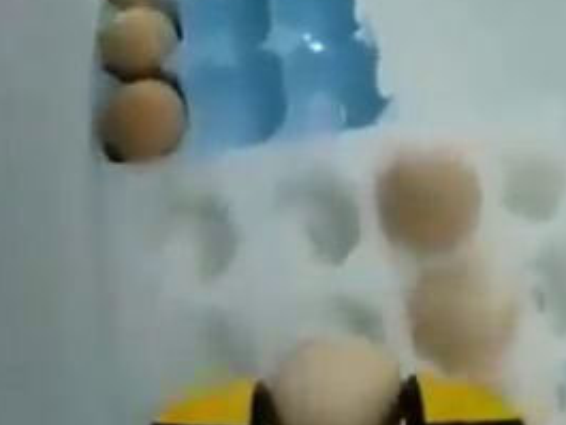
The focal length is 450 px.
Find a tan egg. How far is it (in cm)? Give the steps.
Location: (428, 189)
Endpoints: (376, 201), (481, 201)
Size in the image = 481 - 376 = 105 px
True size ~ 4.2 cm
Depth = focal length * true size / size in the image = 450 * 4.2 / 105 = 18.0 cm
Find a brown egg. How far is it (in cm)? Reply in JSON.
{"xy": [144, 122], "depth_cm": 18.0}
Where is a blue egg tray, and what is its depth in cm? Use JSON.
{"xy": [272, 60], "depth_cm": 20.8}
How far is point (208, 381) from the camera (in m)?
0.151
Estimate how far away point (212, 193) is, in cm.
18.2
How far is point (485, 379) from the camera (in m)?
0.153
